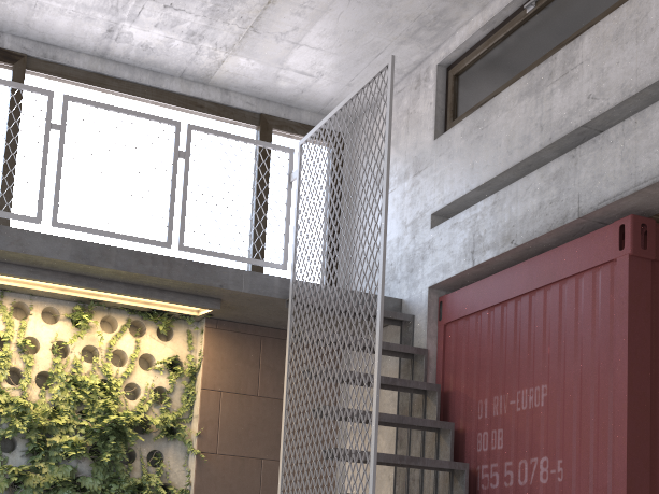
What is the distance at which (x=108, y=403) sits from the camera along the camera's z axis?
7.00m

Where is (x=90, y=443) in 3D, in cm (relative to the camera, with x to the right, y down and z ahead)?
(-179, 145, 684)

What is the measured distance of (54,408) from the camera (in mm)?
7036

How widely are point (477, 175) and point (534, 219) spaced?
0.81 m

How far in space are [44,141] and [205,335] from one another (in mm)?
1944

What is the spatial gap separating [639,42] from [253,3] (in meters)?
2.81

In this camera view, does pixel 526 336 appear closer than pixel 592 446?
No

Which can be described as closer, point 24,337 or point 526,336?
point 526,336

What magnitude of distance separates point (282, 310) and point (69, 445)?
190 cm

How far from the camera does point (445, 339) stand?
693cm

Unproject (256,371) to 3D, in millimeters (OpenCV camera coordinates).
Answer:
(-584, 990, 7550)

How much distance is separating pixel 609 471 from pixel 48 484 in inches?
154

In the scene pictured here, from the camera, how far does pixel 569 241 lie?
20.0ft

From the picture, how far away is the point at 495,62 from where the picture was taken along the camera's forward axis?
7.10m

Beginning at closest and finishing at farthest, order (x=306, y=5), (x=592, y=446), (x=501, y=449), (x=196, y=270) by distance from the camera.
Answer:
(x=592, y=446), (x=501, y=449), (x=196, y=270), (x=306, y=5)

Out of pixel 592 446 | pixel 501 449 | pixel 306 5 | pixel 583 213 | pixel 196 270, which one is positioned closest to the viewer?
pixel 592 446

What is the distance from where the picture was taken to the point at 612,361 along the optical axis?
5.36 metres

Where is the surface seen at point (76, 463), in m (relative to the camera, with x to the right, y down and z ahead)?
(-1.91, 1.60, 6.87)

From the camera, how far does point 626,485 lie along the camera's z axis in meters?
4.99

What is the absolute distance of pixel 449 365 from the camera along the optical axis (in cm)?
680

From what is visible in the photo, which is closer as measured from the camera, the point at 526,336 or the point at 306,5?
the point at 526,336

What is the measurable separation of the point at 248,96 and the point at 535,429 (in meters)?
4.06

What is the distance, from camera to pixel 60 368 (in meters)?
6.99
